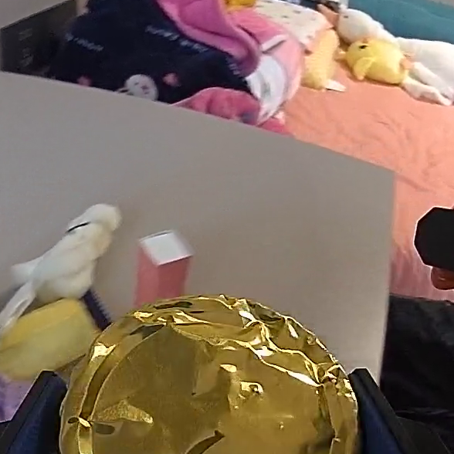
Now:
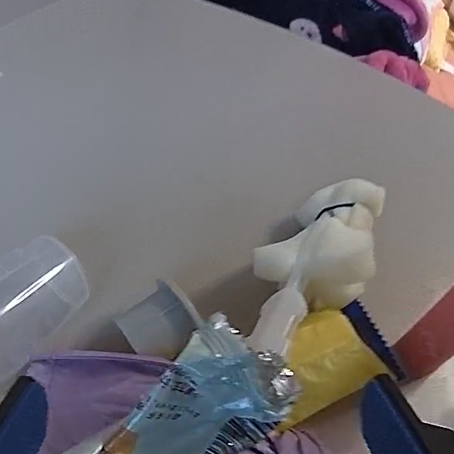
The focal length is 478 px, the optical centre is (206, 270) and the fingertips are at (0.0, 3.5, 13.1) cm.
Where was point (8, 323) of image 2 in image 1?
out of view
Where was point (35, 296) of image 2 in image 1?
out of view
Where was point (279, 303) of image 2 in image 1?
[15, 296]
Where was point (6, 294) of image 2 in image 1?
out of view
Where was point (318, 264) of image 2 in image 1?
[47, 268]
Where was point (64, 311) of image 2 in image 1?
out of view
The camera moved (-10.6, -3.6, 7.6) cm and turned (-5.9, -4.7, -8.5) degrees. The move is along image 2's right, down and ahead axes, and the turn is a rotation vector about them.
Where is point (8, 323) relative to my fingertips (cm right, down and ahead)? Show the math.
Match in image 1: out of view, so can't triangulate
Depth by eye: about 14.7 cm
Right of the camera: about -6.5 cm
Down from the camera: about 1.8 cm
Offset = (right, down, depth) - fingertips = (-6.5, 1.8, 14.7) - (0.0, 3.5, 13.1) = (-6.5, -1.7, 1.6) cm
Between the fingers? no
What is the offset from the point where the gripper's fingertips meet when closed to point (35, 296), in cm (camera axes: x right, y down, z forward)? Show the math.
Match in image 1: out of view, so can't triangulate
Depth by eye: about 15.6 cm
Right of the camera: about -5.9 cm
Down from the camera: about 0.9 cm
Offset = (right, down, depth) - fingertips = (-5.9, 0.9, 15.6) - (0.0, 3.5, 13.1) = (-5.9, -2.6, 2.5) cm
Between the fingers? no
